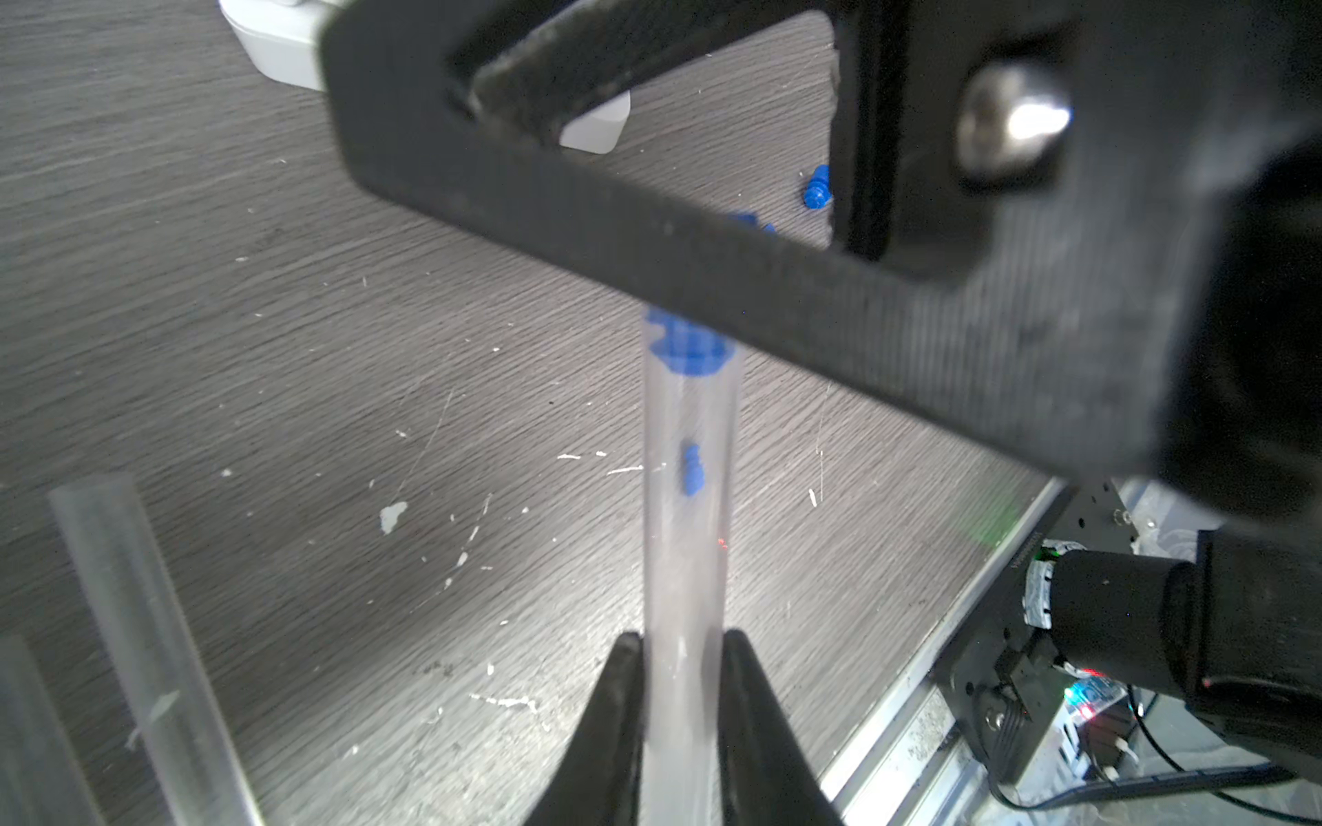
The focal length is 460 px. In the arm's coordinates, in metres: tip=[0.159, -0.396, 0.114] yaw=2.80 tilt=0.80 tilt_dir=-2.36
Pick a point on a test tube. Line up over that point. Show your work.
Test tube: at (158, 678)
Spot straight below the gripper: (565, 592)
Offset right in the picture ≈ -0.119 m
Offset up in the picture ≈ -0.015 m
Picture right, in the arm's axes = (cos(yaw), sin(yaw)) = (cos(2.80), sin(2.80)) = (-0.942, 0.335)
Picture up, in the arm's axes = (-sin(yaw), cos(yaw)) = (-0.335, -0.942)
Move = offset right × picture right + offset up × picture up = -0.119 × (-0.942, 0.335) + (-0.015) × (-0.335, -0.942) = (0.117, -0.026) m
New position = tip + move = (0.159, -0.396) + (0.117, -0.026) = (0.276, -0.422) m
Length of the move = √(0.117² + (-0.026)²) = 0.120 m
Already lined up (within 0.02 m)? 0.120 ≥ 0.02, so no
